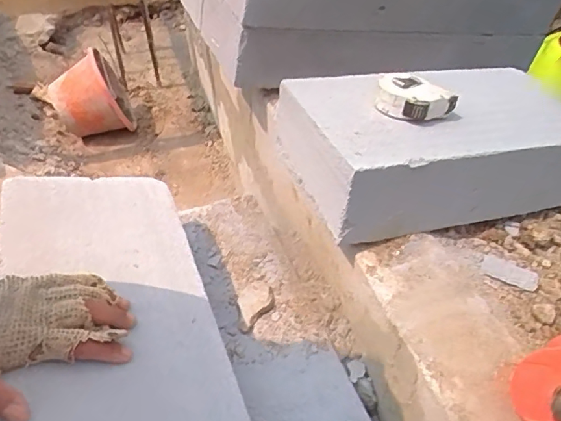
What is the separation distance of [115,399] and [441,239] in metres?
0.395

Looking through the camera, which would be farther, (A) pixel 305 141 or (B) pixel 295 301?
(B) pixel 295 301

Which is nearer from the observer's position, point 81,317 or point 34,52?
point 81,317

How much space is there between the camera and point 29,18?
1973mm

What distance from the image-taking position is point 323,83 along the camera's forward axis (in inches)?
25.25

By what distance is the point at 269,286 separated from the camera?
0.654 metres

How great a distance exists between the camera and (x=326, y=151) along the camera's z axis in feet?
1.655

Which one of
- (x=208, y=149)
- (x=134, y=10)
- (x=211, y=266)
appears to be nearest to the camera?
(x=211, y=266)

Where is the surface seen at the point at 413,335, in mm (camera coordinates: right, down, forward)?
(126, 118, 474)

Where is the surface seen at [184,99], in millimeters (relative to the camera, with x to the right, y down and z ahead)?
(-327, -378, 1713)

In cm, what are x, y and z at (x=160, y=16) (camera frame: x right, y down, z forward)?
(-56.3, -91.1, 235.7)

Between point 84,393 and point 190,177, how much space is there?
1025 millimetres

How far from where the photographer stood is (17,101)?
163.7 cm

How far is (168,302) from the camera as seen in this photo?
1.653ft

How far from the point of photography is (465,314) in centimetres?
49.1

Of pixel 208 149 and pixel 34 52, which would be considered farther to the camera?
pixel 34 52

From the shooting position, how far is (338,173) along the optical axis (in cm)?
48.9

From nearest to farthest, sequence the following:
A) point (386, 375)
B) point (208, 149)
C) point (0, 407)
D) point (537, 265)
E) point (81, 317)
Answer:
point (0, 407)
point (81, 317)
point (386, 375)
point (537, 265)
point (208, 149)

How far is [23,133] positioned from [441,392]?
1.387m

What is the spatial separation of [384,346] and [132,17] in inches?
84.30

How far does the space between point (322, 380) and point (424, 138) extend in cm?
29.1

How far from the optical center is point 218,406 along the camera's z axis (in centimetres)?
42.8

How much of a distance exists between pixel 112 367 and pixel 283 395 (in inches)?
7.93
